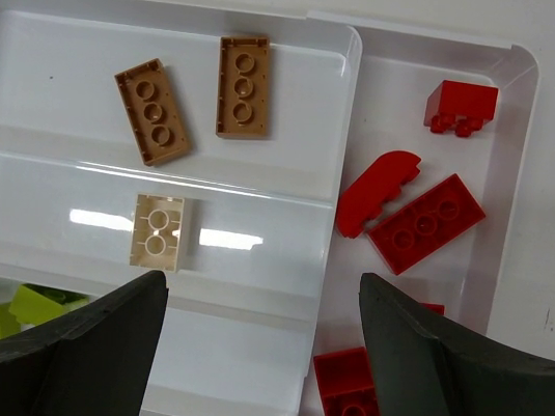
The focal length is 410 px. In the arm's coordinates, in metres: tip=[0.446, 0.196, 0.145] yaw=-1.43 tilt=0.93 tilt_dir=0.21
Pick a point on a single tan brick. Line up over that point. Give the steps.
Single tan brick: pixel (158, 230)
Where the gripper would land: (286, 268)
Gap right in the image ≈ -0.080 m
Gap up in the image ≈ 0.025 m
Image right, in the arm's axes = (cos(yaw), sin(yaw)) = (cos(-1.43), sin(-1.43)) = (0.140, -0.990)
Image up, in the arm's axes = (-sin(yaw), cos(yaw)) = (0.990, 0.140)
Move = gap right × image right + gap up × image up = -0.080 × (0.140, -0.990) + 0.025 × (0.990, 0.140) = (0.014, 0.083) m
Goal = tip + move = (0.446, 0.196) + (0.014, 0.083) = (0.460, 0.279) m
Distance to move = √(0.014² + 0.083²) = 0.084 m
Already lined up (within 0.02 m)? 0.084 ≥ 0.02, so no
